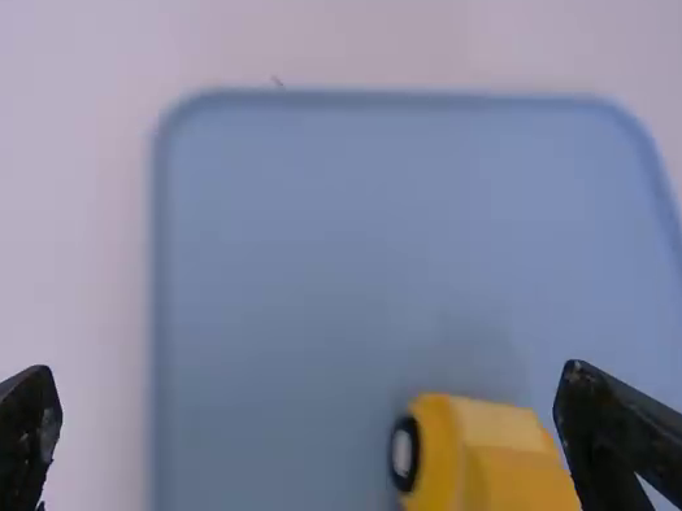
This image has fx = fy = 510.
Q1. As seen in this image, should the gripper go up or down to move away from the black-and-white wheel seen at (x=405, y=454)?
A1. up

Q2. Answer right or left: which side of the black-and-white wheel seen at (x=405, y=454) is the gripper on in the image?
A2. left

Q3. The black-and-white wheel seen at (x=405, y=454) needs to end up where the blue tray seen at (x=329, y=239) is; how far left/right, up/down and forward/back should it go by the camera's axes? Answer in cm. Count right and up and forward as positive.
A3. -2.7, 7.9, 4.5

